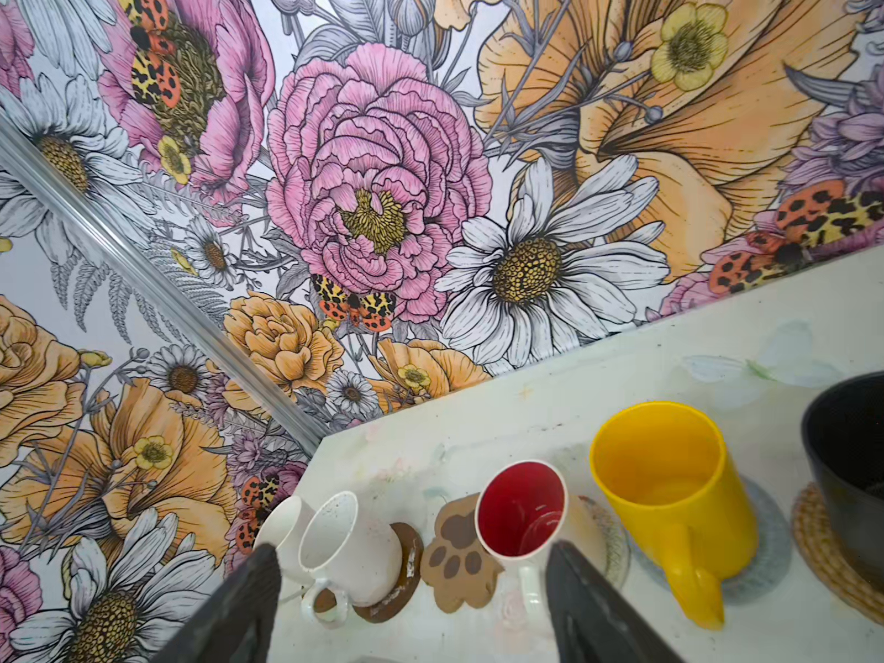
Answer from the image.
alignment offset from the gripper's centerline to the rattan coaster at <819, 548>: Right by 26.9 centimeters, down by 12.9 centimeters.
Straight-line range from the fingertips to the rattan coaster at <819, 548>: 31.4 centimeters.
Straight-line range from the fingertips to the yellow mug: 20.2 centimeters.
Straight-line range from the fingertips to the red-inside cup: 28.4 centimeters.
